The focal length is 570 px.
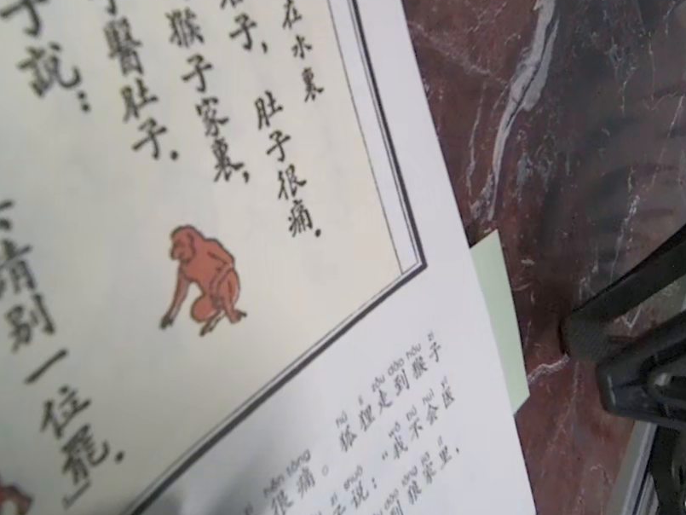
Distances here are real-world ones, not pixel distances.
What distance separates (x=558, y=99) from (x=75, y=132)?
0.186 meters

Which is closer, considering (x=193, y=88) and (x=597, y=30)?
(x=193, y=88)

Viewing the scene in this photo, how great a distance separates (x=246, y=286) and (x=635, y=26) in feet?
0.883

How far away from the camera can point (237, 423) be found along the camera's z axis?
0.345ft

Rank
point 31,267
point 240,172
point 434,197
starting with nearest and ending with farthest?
point 31,267
point 240,172
point 434,197

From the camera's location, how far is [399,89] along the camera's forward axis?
142 mm

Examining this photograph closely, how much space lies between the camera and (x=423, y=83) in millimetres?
151

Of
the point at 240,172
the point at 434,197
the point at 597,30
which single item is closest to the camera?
the point at 240,172

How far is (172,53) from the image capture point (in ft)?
0.304

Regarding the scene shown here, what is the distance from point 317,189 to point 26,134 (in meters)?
0.059

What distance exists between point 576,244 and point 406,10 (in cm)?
12.8

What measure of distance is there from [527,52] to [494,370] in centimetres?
10.1

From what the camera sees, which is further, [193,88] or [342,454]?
[342,454]

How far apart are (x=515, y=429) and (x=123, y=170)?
15.8 centimetres

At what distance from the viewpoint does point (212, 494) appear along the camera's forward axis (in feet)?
0.333

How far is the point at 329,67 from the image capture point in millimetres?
122

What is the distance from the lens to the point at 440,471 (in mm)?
157

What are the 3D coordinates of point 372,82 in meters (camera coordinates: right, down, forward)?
(0.007, -0.039, 0.134)

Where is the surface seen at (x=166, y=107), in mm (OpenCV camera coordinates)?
(-30, -24, 92)

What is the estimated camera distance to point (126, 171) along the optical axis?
0.087m

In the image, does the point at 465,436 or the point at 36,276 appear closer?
the point at 36,276

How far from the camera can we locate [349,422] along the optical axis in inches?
5.08

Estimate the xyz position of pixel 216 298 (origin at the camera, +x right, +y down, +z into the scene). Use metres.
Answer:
(-0.023, 0.007, 0.101)
